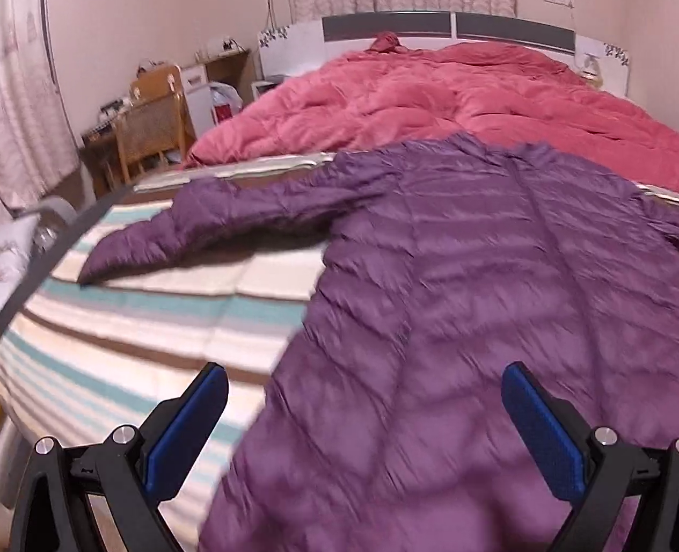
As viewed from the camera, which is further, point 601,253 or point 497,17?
point 497,17

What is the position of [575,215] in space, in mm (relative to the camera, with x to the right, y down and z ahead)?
(261, -68, 298)

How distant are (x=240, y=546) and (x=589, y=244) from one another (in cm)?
37.4

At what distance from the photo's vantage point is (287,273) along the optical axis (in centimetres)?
33.7

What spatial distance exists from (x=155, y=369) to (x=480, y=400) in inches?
10.59

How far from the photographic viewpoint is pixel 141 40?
1.582 meters

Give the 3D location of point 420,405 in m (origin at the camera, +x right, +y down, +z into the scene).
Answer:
(0.046, 0.075, 0.178)

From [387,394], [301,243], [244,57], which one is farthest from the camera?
[244,57]

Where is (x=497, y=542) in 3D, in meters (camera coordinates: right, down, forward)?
(0.074, 0.131, 0.109)

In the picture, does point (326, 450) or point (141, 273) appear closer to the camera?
point (326, 450)

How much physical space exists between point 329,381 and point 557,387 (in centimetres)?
14.7

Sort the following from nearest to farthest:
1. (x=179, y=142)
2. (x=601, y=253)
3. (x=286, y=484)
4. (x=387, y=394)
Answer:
(x=286, y=484)
(x=387, y=394)
(x=601, y=253)
(x=179, y=142)

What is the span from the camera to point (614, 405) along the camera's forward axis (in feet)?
0.465

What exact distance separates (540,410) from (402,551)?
0.112m

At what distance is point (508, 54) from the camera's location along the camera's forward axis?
1.457 metres

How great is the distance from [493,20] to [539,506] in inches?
99.89

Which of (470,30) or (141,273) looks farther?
(470,30)

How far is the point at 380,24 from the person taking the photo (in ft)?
5.906

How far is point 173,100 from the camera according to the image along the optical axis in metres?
1.144

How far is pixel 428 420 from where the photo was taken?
0.168 meters

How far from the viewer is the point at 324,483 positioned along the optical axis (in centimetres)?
15.4

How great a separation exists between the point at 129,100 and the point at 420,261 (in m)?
2.265

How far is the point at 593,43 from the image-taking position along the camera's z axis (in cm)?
139.7
